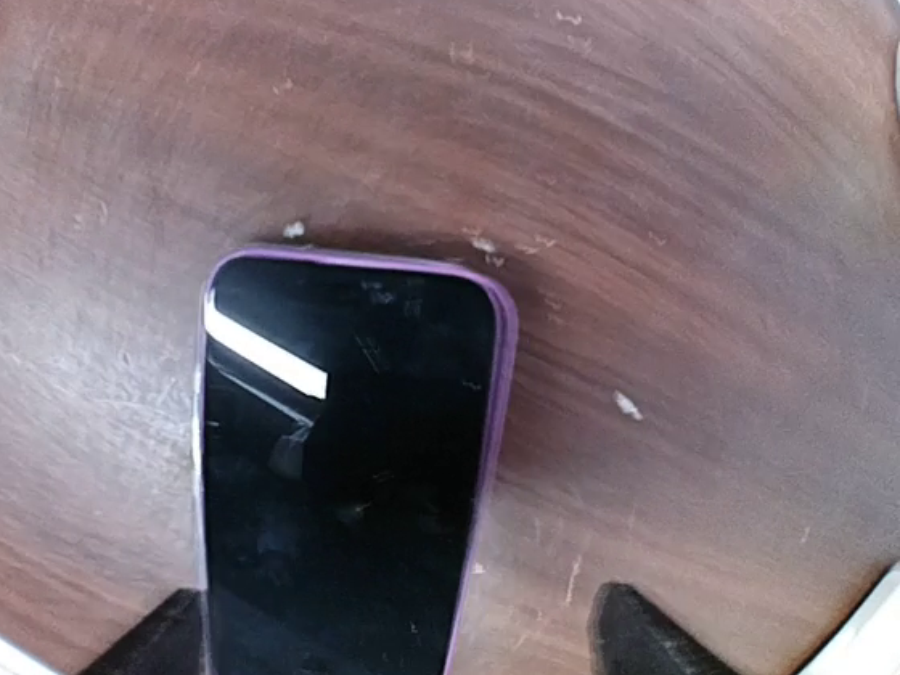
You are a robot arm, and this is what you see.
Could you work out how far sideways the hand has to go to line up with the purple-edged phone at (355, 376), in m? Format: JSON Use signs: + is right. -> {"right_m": -0.011}
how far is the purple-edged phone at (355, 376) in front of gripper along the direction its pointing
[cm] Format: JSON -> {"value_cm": 4.9}
